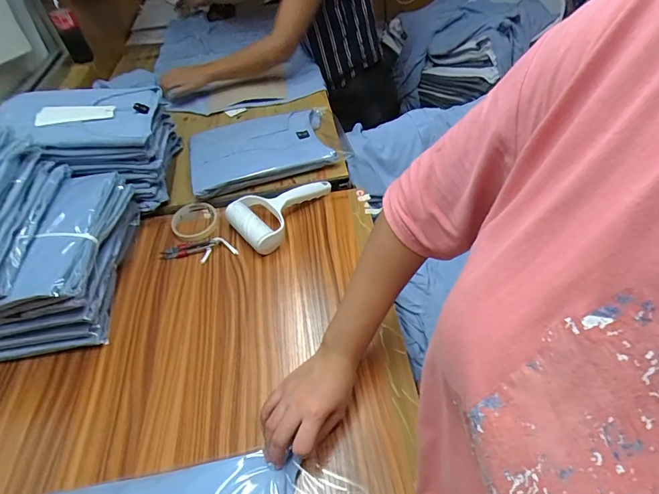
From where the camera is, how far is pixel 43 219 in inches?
22.78

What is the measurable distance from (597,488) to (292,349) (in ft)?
1.357

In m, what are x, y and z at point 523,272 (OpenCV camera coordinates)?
(0.106, 0.014, 0.216)

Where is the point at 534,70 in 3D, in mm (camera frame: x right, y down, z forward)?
(126, -109, 245)

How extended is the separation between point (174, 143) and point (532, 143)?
2.617 feet

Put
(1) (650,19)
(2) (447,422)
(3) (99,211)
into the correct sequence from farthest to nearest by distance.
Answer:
(3) (99,211)
(2) (447,422)
(1) (650,19)

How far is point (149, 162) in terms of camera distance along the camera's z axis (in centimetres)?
68.4

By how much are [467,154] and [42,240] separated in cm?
56.3

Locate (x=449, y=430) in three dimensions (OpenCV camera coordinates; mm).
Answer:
(89, 136, 293)

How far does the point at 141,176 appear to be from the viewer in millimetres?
692

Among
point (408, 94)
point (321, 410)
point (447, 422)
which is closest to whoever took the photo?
point (447, 422)

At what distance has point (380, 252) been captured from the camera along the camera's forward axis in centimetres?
43.1

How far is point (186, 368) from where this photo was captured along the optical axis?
539mm

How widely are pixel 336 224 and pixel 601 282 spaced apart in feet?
1.728

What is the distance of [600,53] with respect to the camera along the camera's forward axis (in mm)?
195

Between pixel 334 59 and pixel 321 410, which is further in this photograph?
pixel 334 59

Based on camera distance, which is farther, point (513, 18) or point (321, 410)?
point (513, 18)

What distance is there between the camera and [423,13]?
170.0 centimetres

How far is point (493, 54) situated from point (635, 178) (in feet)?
4.929

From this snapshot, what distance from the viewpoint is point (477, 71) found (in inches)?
58.81

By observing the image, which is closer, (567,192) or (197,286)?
(567,192)

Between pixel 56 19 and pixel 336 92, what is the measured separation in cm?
73.4

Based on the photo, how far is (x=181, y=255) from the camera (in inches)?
26.69
